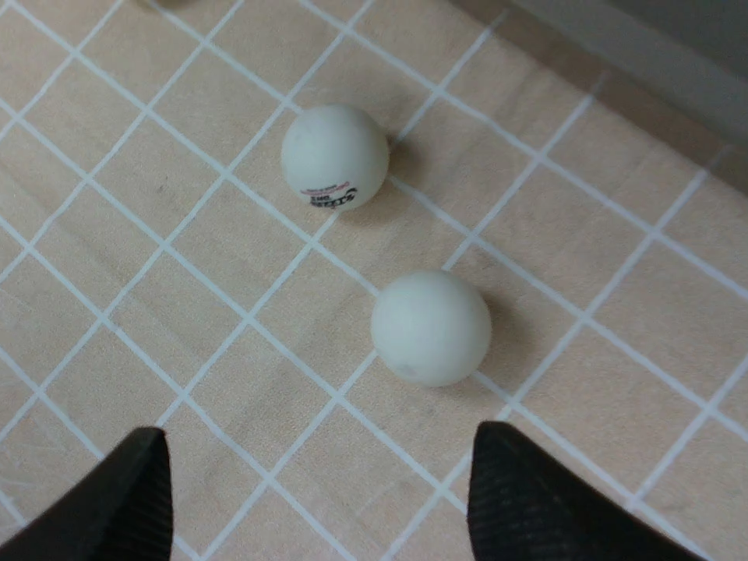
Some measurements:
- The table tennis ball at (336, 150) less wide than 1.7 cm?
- no
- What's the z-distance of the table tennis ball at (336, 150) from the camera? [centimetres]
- approximately 24.5 cm
